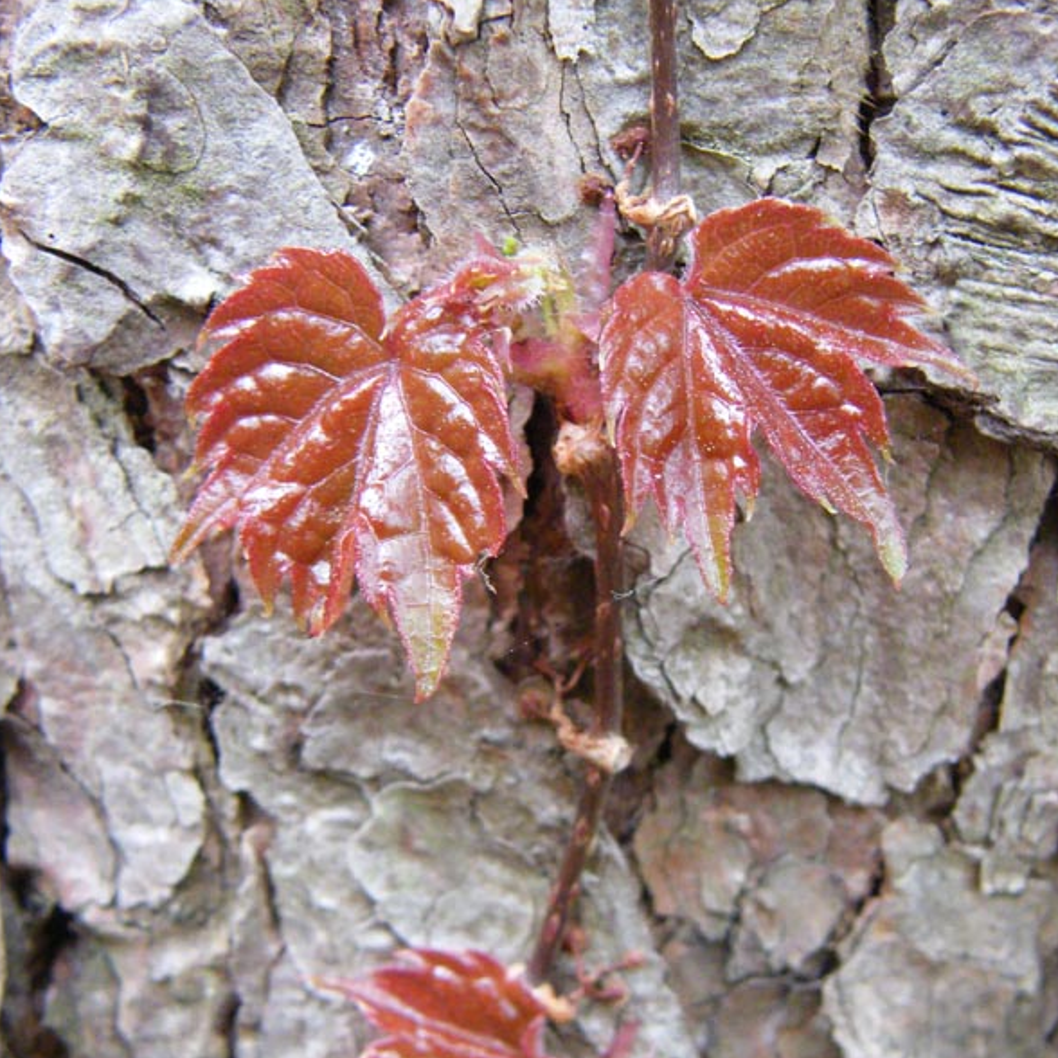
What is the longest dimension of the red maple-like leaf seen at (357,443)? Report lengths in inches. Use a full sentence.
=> Taking its longest dimension, the red maple-like leaf seen at (357,443) measures about 1.8 in.
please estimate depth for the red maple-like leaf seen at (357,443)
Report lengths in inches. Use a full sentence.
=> The estimated depth of the red maple-like leaf seen at (357,443) from the camera is 5.4 in.
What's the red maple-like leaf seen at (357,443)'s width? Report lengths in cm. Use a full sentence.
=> A gripper closing on the red maple-like leaf seen at (357,443) needs an opening of about 3.1 cm.
